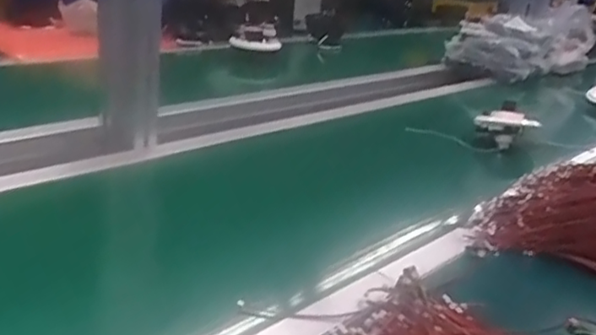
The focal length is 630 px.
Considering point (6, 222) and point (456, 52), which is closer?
point (6, 222)

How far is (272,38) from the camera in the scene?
1.583m

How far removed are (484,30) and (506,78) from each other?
0.711 ft

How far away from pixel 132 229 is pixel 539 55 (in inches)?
44.24

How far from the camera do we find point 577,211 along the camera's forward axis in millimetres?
770

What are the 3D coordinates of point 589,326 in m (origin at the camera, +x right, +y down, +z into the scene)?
(0.283, 0.154, 0.615)

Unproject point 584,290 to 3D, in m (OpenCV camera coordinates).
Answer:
(0.338, 0.145, 0.746)

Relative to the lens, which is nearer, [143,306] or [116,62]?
[116,62]

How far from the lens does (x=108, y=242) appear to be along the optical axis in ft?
3.658

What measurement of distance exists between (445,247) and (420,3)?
1683 millimetres

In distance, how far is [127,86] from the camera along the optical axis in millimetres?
933

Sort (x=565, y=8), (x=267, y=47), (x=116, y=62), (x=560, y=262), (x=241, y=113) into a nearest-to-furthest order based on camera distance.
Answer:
(x=560, y=262)
(x=116, y=62)
(x=267, y=47)
(x=241, y=113)
(x=565, y=8)

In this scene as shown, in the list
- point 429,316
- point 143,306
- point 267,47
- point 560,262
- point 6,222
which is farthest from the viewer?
point 267,47

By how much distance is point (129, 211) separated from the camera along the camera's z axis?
1098mm

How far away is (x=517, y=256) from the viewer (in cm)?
76.6

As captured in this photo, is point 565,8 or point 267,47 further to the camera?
point 565,8

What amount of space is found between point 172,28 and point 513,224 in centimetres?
114.8

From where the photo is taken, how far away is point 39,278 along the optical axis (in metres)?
1.113

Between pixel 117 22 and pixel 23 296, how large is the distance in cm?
53.5

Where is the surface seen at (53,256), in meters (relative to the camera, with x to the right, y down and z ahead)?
(-0.430, 0.157, 1.110)

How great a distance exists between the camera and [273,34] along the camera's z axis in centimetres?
157.3

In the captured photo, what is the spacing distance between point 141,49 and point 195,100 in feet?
2.834

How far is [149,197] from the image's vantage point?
3.617ft
